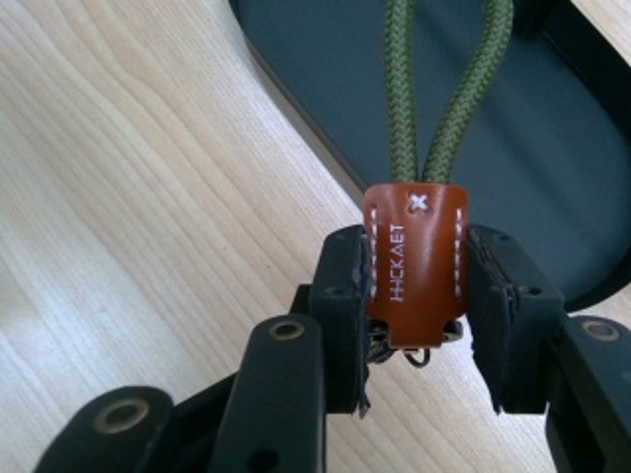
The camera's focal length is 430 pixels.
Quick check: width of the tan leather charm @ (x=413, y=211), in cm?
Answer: 1.9 centimetres
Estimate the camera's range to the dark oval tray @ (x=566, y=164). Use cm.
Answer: 25.0 centimetres
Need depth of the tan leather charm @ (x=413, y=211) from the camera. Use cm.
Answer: 8.4 centimetres
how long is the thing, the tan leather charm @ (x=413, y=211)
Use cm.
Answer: 3.2 centimetres
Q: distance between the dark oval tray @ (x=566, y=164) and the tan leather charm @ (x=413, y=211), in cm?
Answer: 19.9 centimetres
